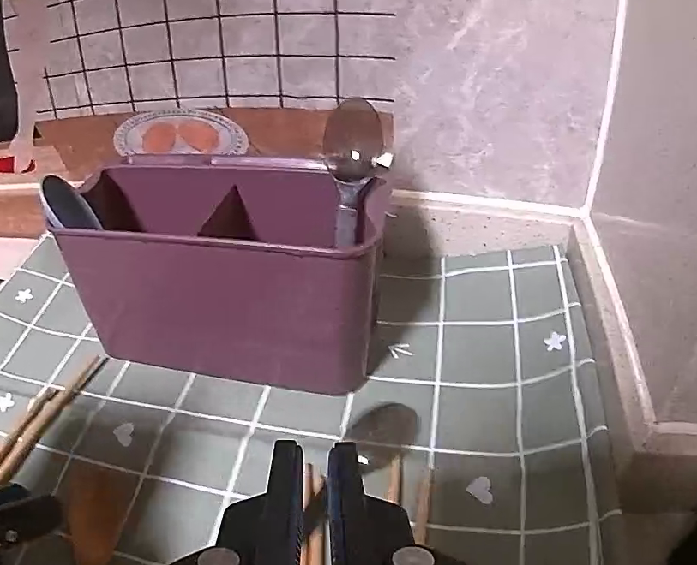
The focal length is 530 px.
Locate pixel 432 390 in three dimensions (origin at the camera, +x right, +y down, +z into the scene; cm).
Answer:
(5.0, 6.3, 30.2)

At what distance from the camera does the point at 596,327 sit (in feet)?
0.942

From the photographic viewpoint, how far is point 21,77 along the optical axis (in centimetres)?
36.3

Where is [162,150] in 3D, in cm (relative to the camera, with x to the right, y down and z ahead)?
(-14.6, -10.7, 39.2)

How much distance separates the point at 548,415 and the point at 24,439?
30.4 centimetres

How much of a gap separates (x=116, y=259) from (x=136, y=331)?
2.22 inches

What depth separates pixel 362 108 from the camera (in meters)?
0.279

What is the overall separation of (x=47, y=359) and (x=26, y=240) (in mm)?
192

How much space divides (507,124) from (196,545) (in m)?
0.319

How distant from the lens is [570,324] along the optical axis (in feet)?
1.004

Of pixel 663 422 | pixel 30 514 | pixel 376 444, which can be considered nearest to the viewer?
pixel 30 514

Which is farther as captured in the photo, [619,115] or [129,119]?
[129,119]

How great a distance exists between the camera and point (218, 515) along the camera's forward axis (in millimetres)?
237

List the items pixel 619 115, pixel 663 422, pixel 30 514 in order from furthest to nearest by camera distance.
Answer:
pixel 619 115 → pixel 663 422 → pixel 30 514

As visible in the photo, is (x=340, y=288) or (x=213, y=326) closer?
(x=340, y=288)

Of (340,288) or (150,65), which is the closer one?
(340,288)

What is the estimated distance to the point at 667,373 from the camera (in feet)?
0.690

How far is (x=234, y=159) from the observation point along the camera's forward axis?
316mm

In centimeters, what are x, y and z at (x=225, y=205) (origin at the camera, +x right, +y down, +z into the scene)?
(-7.2, -4.6, 30.4)

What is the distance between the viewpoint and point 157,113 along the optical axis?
14.71 inches

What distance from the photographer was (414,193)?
0.383m

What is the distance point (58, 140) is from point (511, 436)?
0.419m

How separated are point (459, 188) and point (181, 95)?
8.50 inches
